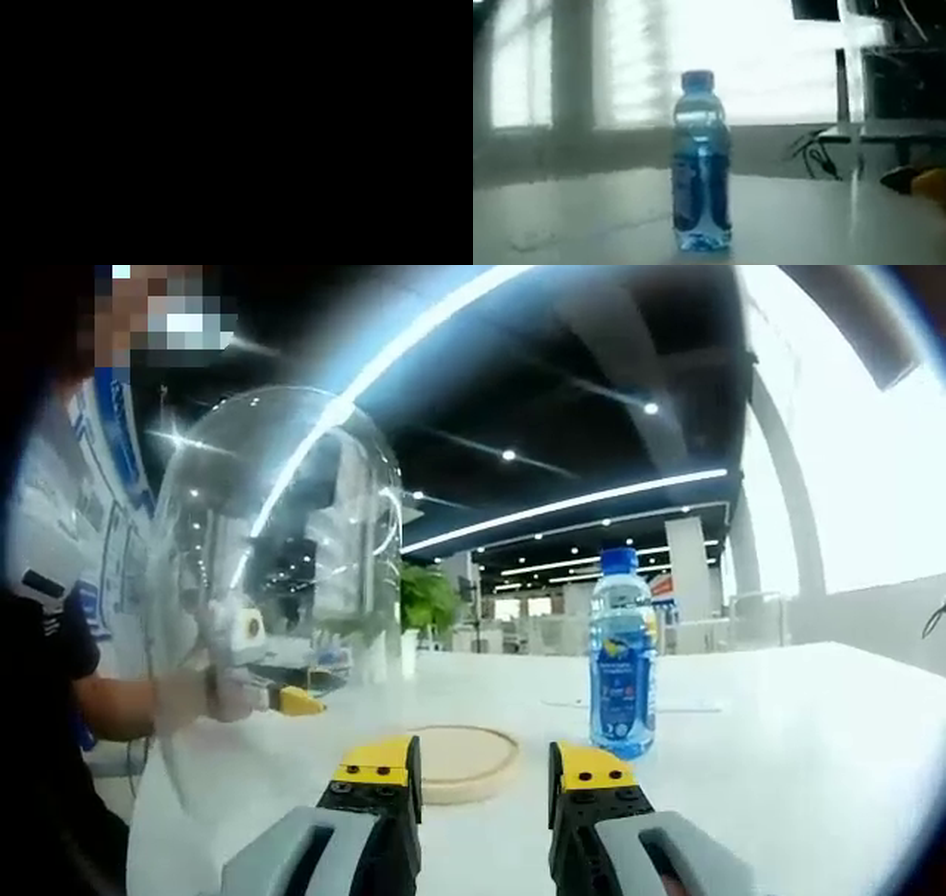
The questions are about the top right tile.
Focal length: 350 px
What distance separates the blue Mizone bottle near (701,165) from the camera?
around 39.8cm
How wide is the blue Mizone bottle near (701,165) where the fingers would close on it?
around 6.8cm
How long is the blue Mizone bottle near (701,165) at its longest point?
around 21.5cm
